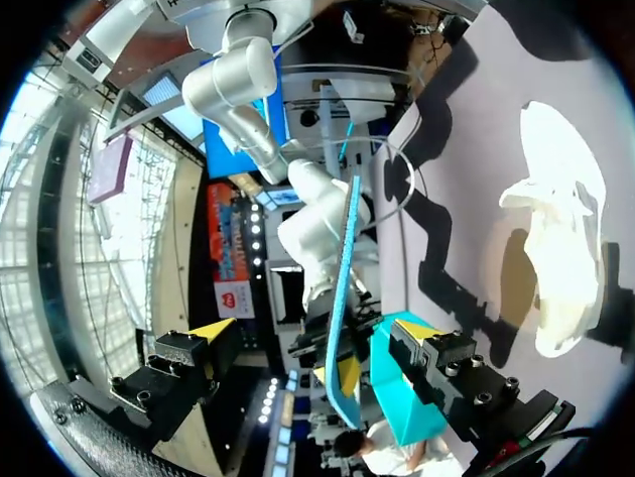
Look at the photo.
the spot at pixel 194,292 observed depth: 5.14 meters
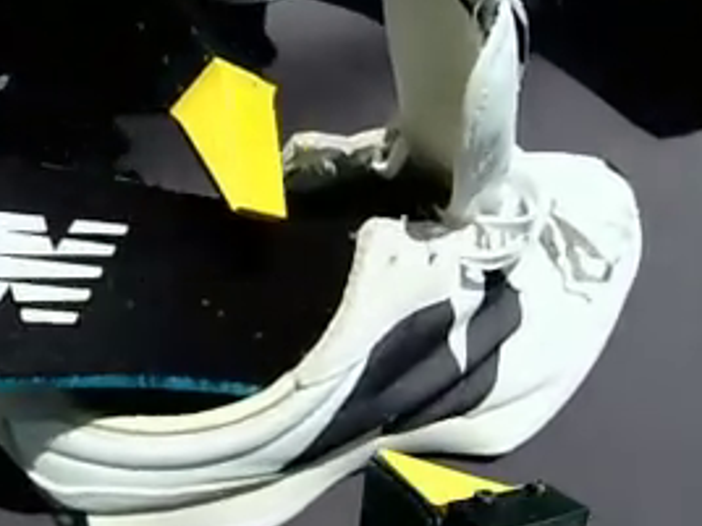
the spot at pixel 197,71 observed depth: 0.14 meters
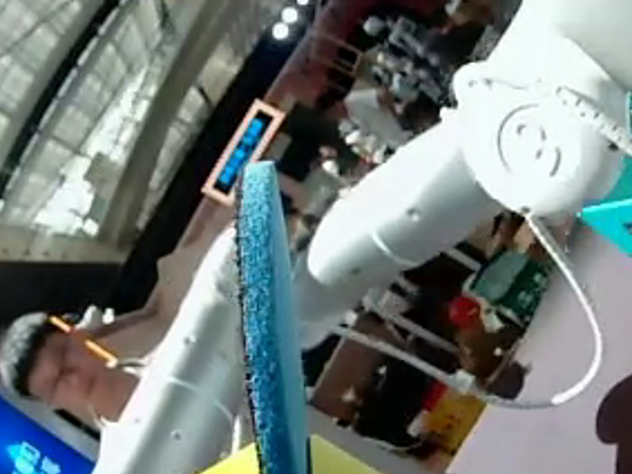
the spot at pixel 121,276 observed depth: 7.02 meters
